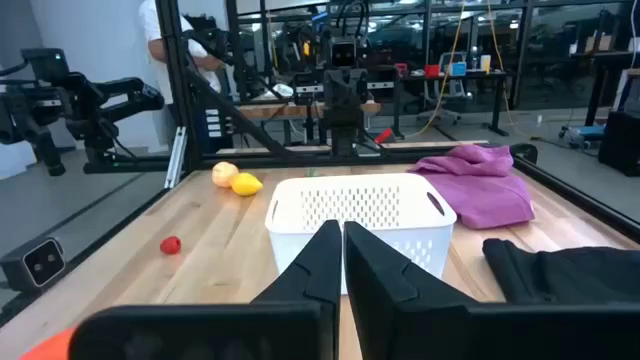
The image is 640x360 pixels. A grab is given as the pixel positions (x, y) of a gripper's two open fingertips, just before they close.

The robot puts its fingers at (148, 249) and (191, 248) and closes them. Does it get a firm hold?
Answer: Yes

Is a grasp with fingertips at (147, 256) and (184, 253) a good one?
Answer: No

